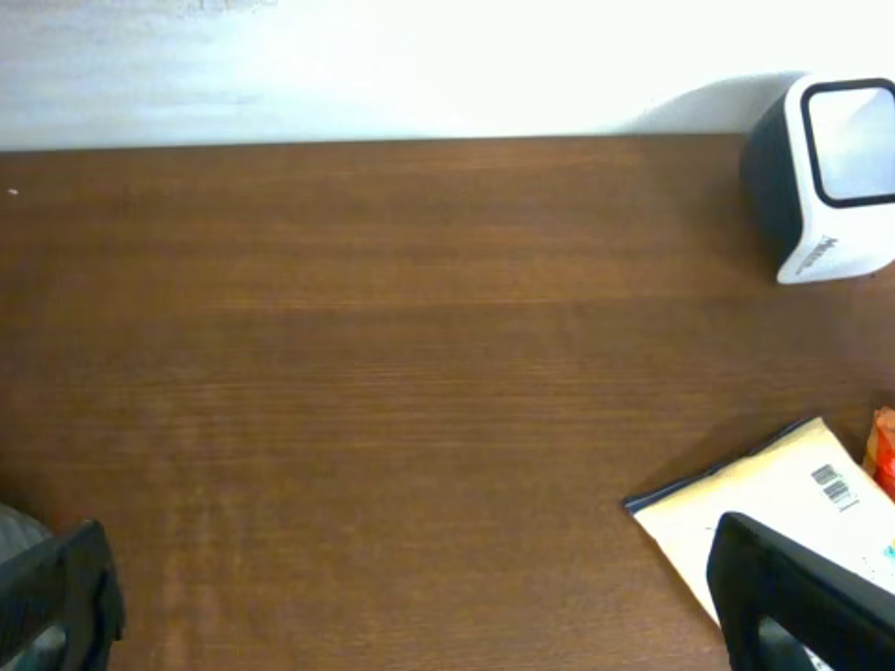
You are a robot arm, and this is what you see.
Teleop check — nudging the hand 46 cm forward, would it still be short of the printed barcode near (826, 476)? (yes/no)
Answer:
No.
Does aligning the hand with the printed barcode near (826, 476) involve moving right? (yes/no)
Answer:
Yes.
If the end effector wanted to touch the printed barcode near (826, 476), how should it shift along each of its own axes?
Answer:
Right: 23.9 cm / down: 15.4 cm / forward: 20.9 cm.
